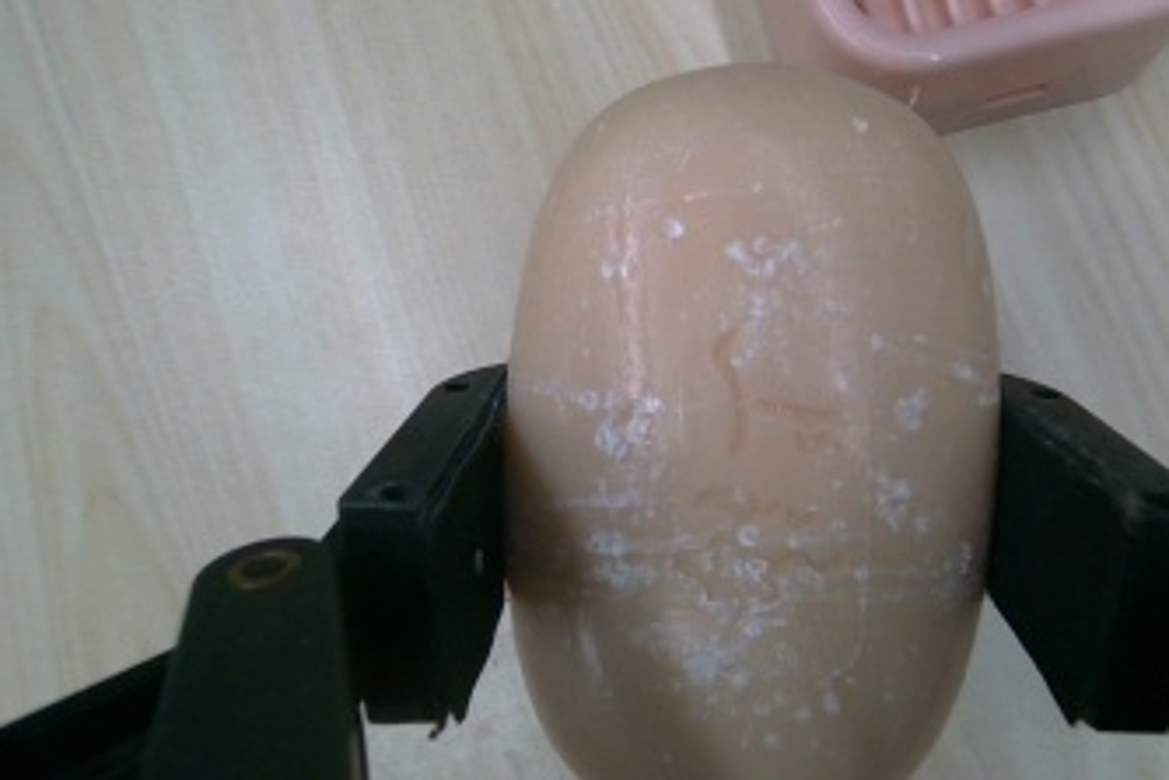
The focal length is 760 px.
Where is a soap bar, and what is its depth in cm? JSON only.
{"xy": [754, 362], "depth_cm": 7.0}
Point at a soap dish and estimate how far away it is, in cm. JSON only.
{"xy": [992, 29], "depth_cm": 13.8}
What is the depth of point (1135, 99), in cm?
17.0
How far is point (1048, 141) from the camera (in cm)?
16.9
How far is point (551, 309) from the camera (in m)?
0.076
